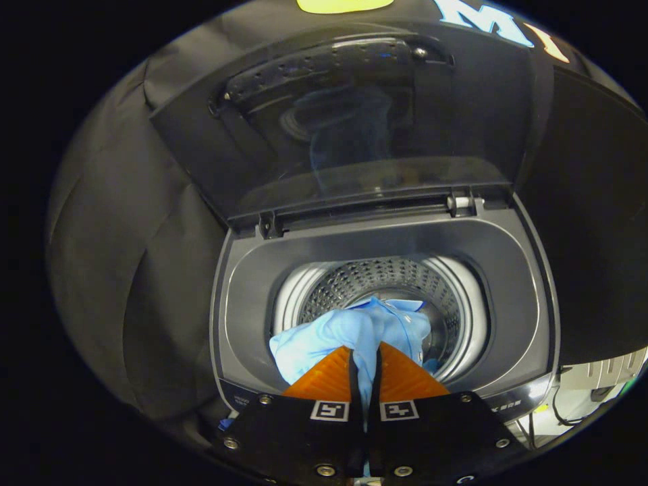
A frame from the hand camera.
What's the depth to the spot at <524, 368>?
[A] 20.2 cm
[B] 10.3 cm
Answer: [B] 10.3 cm
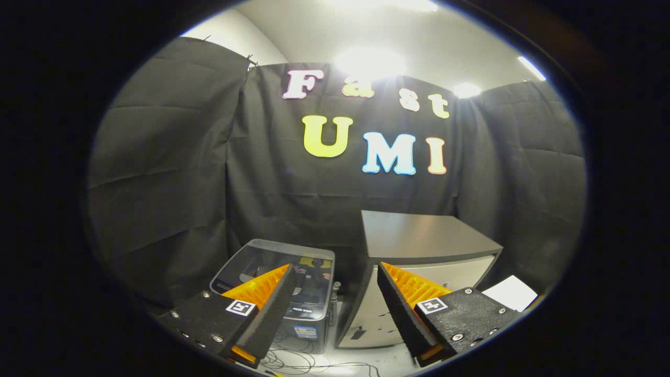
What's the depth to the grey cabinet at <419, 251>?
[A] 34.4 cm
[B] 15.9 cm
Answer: [A] 34.4 cm
